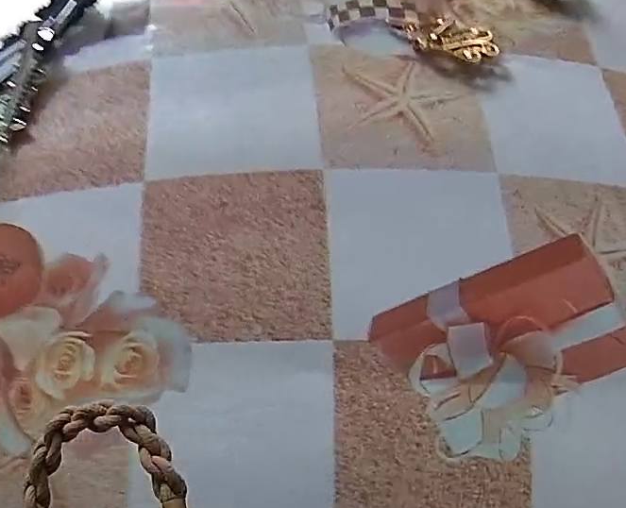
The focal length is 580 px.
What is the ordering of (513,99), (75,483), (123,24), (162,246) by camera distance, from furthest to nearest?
(123,24) → (513,99) → (162,246) → (75,483)

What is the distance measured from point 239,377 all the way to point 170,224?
6.0 centimetres

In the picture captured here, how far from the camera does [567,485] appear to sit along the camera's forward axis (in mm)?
164

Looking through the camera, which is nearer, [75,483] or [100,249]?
[75,483]

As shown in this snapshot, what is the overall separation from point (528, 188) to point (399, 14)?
0.090 metres

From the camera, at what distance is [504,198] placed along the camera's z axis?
200 millimetres

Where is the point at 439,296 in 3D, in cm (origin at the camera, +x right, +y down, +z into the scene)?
(4.1, 1.2, 18.7)

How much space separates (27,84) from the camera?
0.225 metres

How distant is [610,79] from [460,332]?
14.0 centimetres

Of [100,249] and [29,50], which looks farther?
[29,50]

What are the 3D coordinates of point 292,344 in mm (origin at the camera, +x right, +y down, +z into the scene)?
(-7, 28, 182)

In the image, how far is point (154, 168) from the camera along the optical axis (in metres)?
0.208

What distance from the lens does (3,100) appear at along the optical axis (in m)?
0.221

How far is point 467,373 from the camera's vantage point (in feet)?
0.583

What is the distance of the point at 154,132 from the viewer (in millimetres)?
214

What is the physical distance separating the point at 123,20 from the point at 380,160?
13.1cm

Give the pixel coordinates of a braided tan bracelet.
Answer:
[91, 505]

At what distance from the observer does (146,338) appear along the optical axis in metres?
0.184
